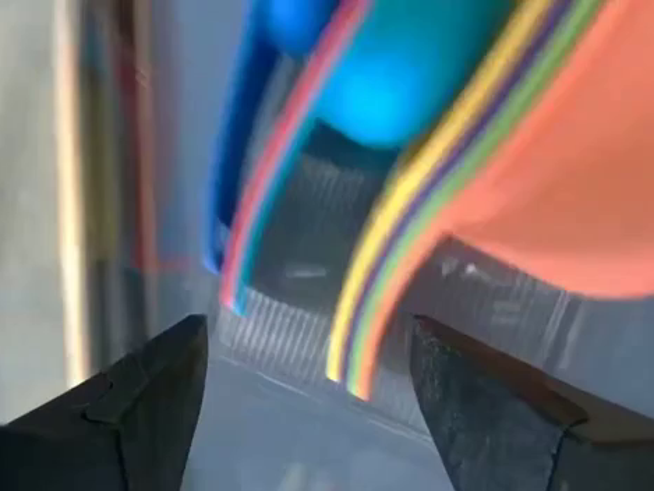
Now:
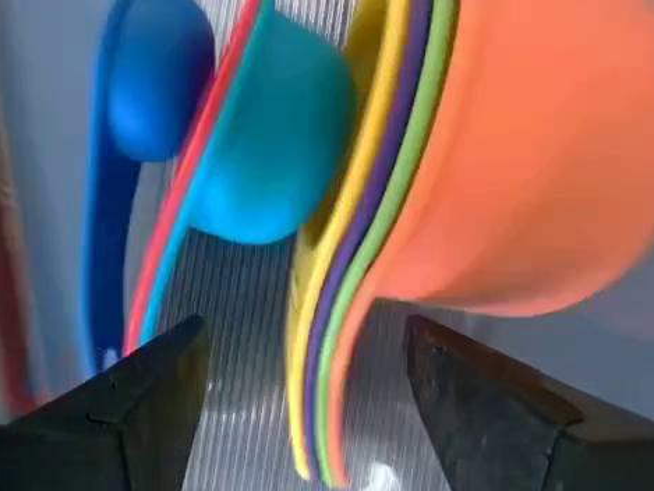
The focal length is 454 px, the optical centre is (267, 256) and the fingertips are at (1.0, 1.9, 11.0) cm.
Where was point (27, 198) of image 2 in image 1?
[162, 80]
